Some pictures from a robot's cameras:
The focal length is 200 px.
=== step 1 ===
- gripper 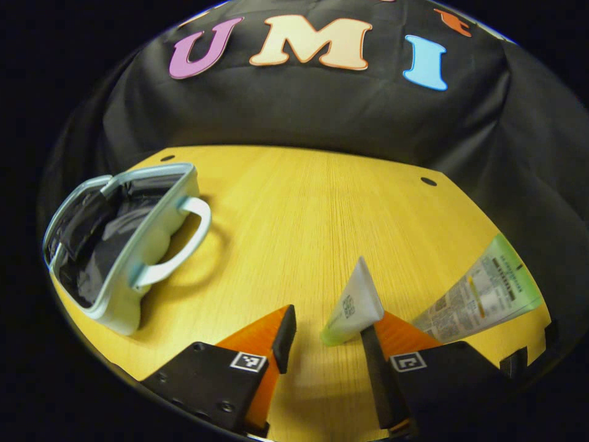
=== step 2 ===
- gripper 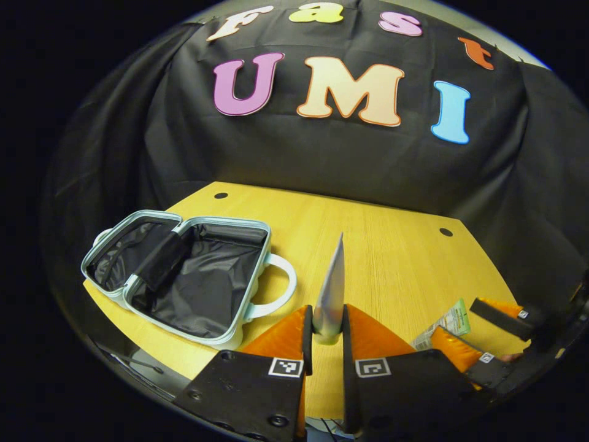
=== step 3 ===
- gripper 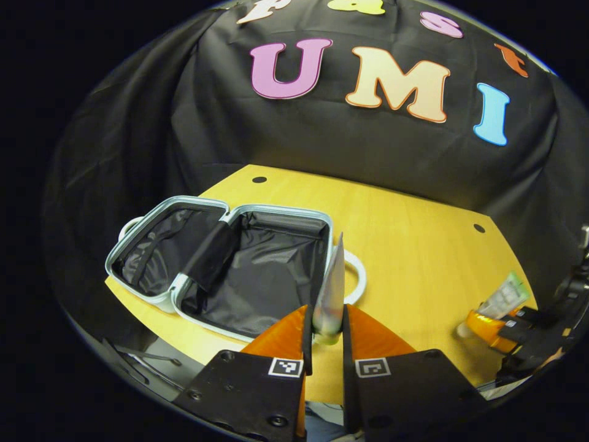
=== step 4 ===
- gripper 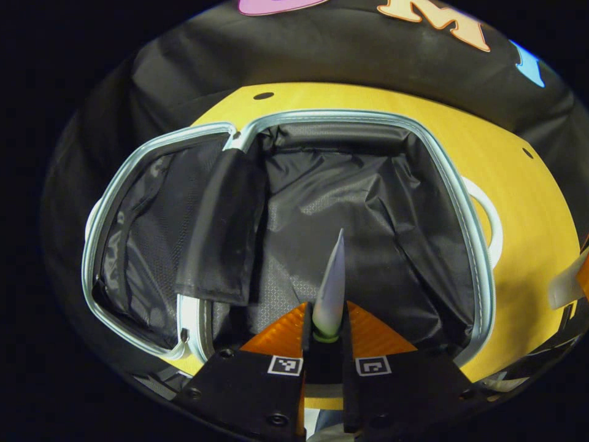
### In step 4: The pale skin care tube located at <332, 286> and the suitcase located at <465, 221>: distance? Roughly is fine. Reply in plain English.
The estimated distance from the suitcase located at <465, 221> to the pale skin care tube located at <332, 286> is 5 in.

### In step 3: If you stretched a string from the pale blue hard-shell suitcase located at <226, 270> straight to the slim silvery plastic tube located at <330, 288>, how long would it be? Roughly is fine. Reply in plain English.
The straight-line distance between the pale blue hard-shell suitcase located at <226, 270> and the slim silvery plastic tube located at <330, 288> is 12 in.

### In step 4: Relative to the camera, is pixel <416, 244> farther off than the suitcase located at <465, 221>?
yes

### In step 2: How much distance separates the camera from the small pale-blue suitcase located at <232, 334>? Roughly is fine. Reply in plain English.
The small pale-blue suitcase located at <232, 334> is at a depth of 8 in.

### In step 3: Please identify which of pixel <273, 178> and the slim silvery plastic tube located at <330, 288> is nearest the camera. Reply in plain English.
Weighing pixel <273, 178> against the slim silvery plastic tube located at <330, 288> for camera distance, the nearer is the slim silvery plastic tube located at <330, 288>.

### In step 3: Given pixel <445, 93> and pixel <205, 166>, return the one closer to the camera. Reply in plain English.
From the camera's viewpoint, the closer of pixel <445, 93> and pixel <205, 166> is pixel <445, 93>.

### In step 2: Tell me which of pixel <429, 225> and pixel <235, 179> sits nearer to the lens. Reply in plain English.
From the camera's viewpoint, the closer of pixel <429, 225> and pixel <235, 179> is pixel <429, 225>.

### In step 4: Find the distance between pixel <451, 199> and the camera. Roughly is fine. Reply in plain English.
The camera sees pixel <451, 199> at a depth of 6 in.

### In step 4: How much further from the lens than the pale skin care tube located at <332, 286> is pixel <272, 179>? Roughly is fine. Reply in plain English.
Compared with the pale skin care tube located at <332, 286>, pixel <272, 179> is farther from the lens by 5 in.

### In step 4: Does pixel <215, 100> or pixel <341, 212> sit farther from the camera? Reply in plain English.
Seen from the camera, of pixel <215, 100> and pixel <341, 212> the further one is pixel <215, 100>.

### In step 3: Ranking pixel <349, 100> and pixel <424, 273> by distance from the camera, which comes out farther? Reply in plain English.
Of the pair pixel <349, 100> and pixel <424, 273>, the one farther out is pixel <349, 100>.

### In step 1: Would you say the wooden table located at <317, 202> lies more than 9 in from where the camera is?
yes

